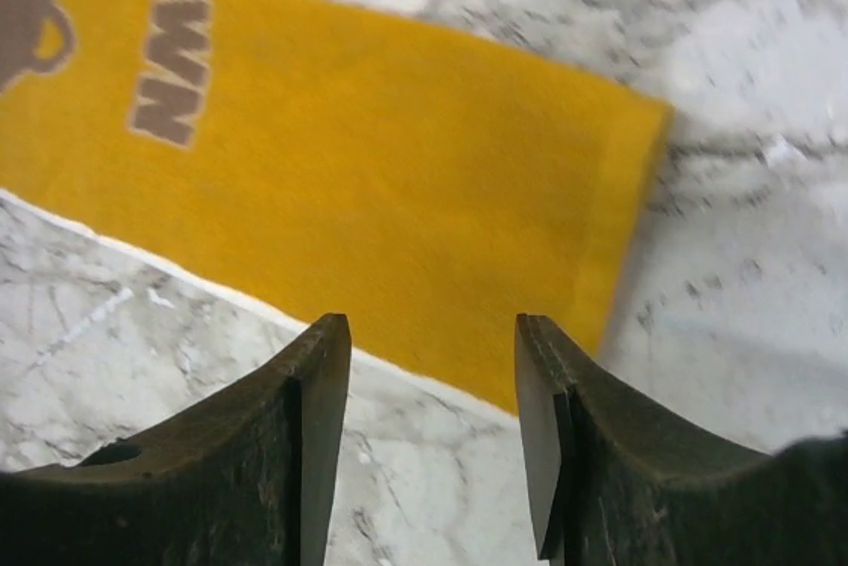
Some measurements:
the mustard-yellow towel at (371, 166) approach-axis distance ahead of gripper ... 4.0 in
the mustard-yellow towel left or right of hand ... left
